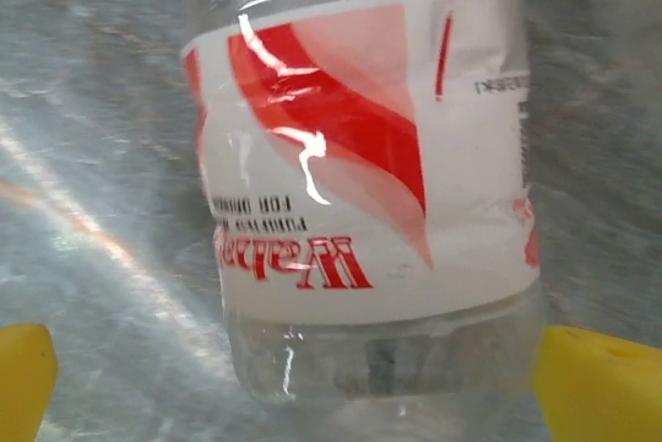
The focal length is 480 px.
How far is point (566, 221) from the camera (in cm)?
13.2
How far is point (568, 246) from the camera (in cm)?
13.3
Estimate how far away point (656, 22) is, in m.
0.124
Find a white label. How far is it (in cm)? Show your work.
Pixel: (358, 141)
Opposite edges: (350, 0), (393, 319)
Size in the image = sqrt((393 - 350)**2 + (319 - 0)**2) = 322 px
Real size ~ 5.3 cm
Distance = focal length * real size / size in the image = 480 * 5.3 / 322 = 7.9 cm
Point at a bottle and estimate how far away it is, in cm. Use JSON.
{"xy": [356, 49], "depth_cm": 7.6}
